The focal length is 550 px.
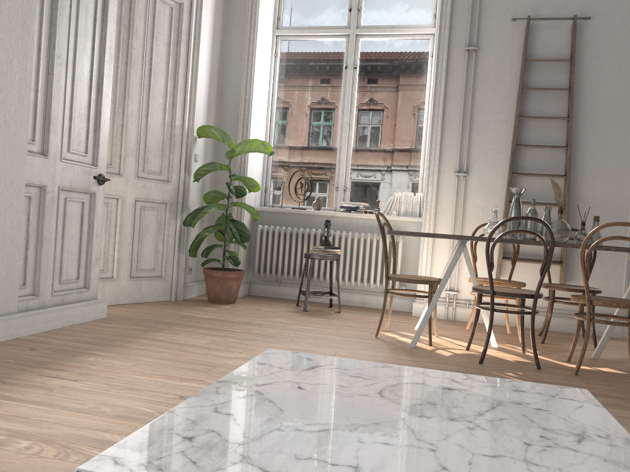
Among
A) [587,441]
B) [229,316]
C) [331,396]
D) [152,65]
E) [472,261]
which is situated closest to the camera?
[587,441]

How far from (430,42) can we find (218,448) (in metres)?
5.49

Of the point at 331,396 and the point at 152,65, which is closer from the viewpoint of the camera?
the point at 331,396

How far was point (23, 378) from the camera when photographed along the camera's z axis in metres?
2.39

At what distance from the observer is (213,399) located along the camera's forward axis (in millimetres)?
1083

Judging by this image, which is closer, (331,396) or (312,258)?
(331,396)

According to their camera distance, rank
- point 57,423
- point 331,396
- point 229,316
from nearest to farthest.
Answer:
point 331,396
point 57,423
point 229,316

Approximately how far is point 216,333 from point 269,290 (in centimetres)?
211

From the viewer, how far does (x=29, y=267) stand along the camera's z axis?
3.27 meters

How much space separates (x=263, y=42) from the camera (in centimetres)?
572

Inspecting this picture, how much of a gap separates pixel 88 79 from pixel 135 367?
207 cm

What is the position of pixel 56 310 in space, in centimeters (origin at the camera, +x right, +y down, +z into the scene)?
(-162, 44, 343)

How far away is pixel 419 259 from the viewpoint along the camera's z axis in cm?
516

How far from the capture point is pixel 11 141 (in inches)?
119

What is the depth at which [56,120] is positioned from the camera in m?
3.37

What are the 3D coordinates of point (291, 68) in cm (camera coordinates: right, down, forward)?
(-25, -189, 597)

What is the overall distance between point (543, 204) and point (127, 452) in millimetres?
4651

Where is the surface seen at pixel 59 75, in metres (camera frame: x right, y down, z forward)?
(-1.58, -1.02, 3.37)

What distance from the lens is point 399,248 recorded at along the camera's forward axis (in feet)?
17.4

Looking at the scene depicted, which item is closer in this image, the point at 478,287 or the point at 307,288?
the point at 478,287

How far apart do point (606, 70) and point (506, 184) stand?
128 cm

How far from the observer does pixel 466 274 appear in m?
5.06

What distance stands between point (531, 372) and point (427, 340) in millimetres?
884
